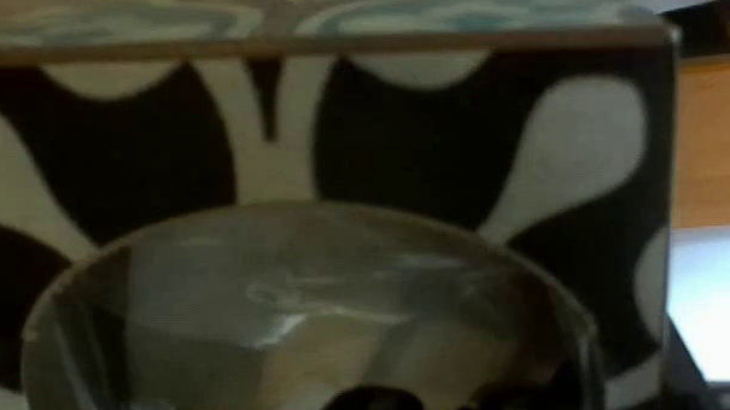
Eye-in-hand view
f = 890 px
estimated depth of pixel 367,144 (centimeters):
12
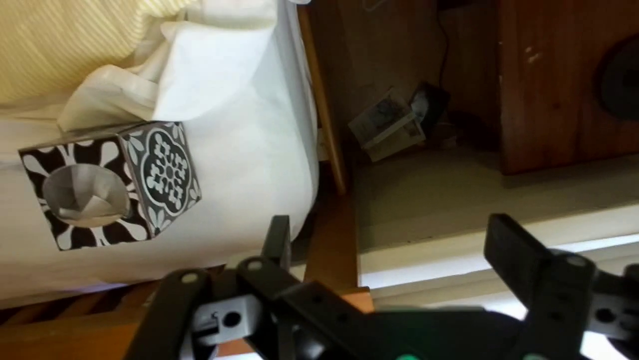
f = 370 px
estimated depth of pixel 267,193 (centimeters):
51
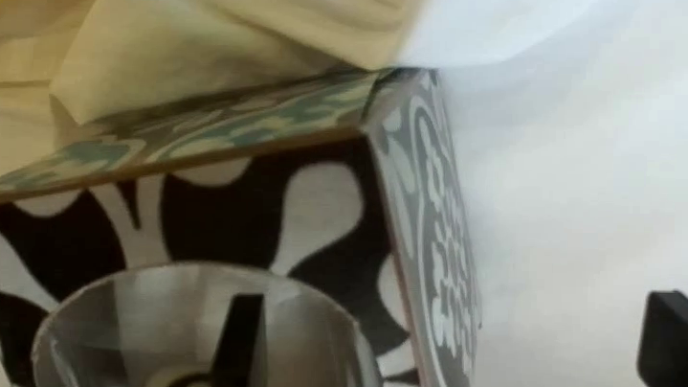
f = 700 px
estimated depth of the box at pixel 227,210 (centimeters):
15
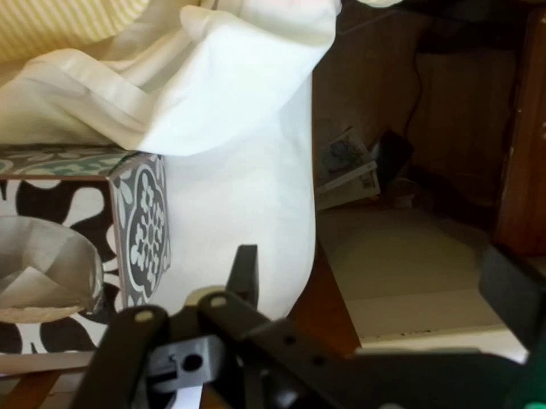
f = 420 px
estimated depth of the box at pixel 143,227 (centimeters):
30
